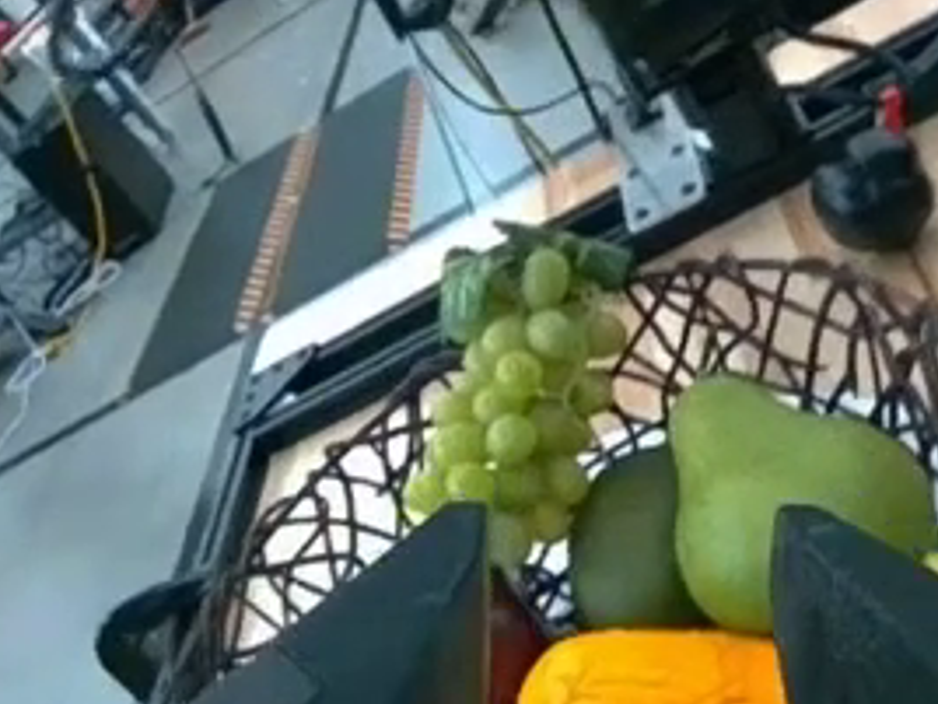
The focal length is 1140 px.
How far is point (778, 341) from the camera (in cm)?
42.3
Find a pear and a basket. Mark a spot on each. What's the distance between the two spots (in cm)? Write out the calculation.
Pear: pixel (768, 453), depth ≈ 34.5 cm
Basket: pixel (789, 323), depth ≈ 41.8 cm
Offset across the image ≈ 4.7 cm
Depth offset = 41.8 - 34.5 = 7.3 cm
Distance = √(offset across the image² + depth offset²) = √(4.7² + 7.3²) = 8.7 cm
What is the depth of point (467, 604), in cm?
8.7
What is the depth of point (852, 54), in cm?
70.0
